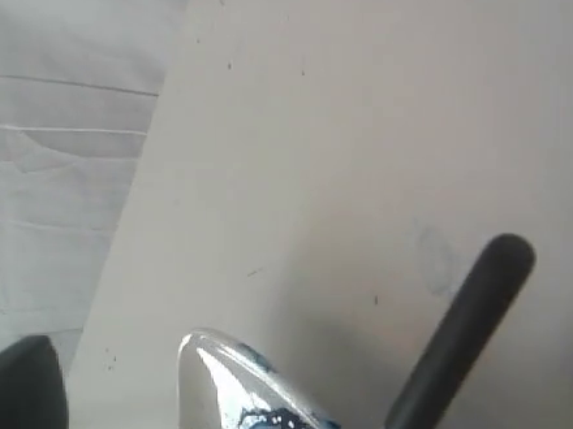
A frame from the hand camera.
<question>How far off is the black brush handle at x=499, y=273 from the hand's fingertips? Roughly is fine.</question>
<answer>4 centimeters</answer>
